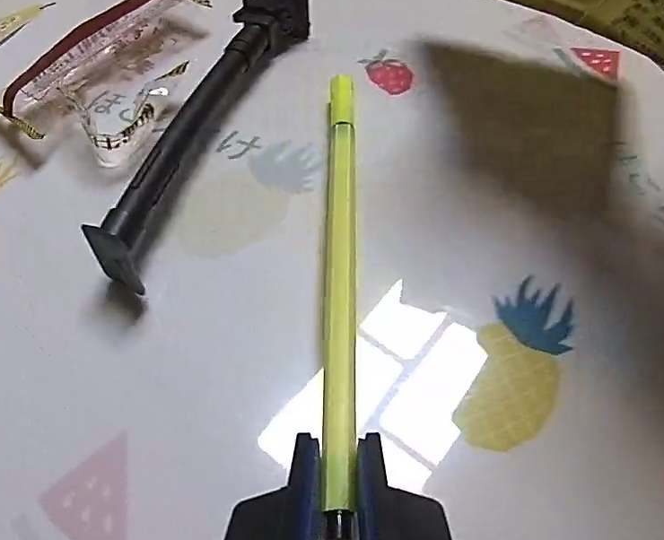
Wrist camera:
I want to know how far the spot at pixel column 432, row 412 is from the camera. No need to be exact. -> 6 inches
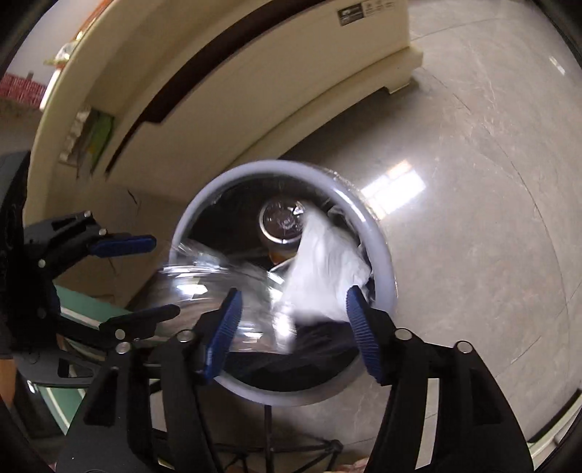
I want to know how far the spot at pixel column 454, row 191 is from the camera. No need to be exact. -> 13 inches
